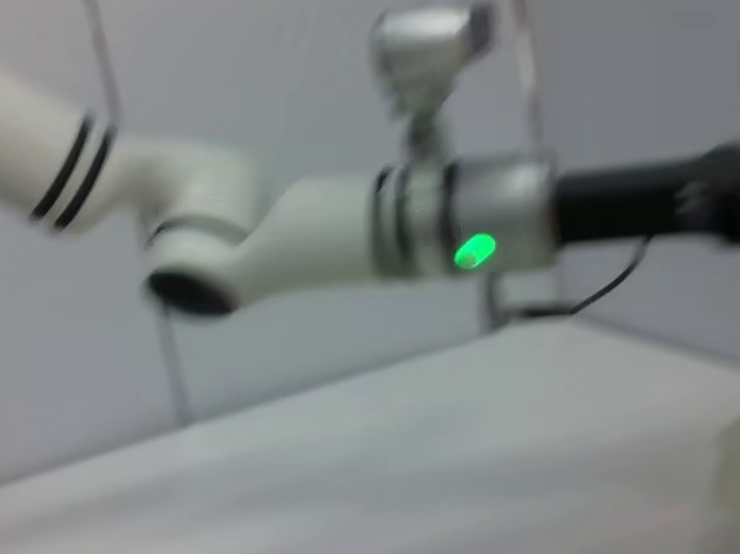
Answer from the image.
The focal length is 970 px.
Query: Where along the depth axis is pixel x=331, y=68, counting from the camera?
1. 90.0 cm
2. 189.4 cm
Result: 1
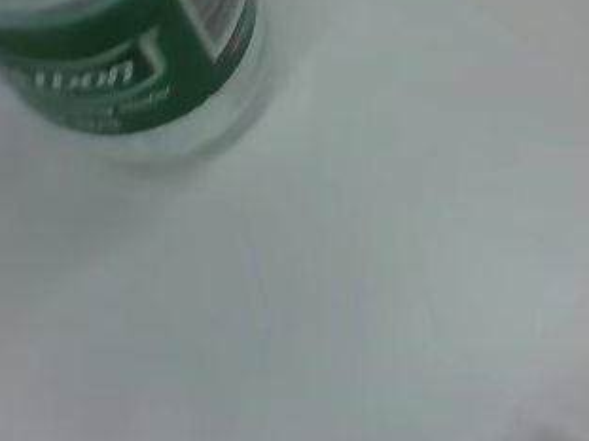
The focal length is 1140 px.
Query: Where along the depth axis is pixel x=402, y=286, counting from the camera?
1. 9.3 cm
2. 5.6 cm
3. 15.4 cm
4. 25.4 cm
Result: 4
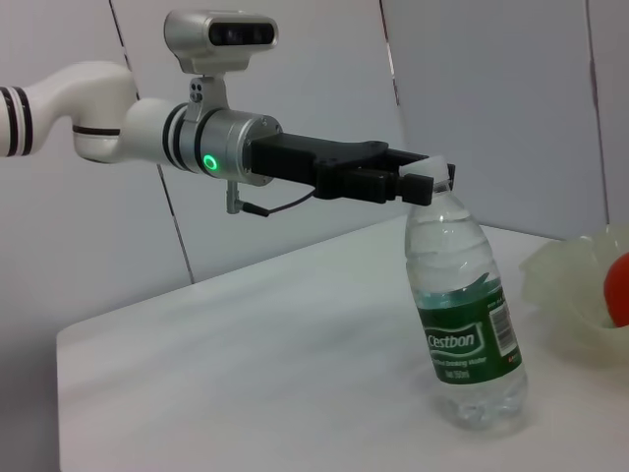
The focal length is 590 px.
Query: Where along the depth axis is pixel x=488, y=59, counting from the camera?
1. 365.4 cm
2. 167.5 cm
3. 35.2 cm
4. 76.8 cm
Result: 4
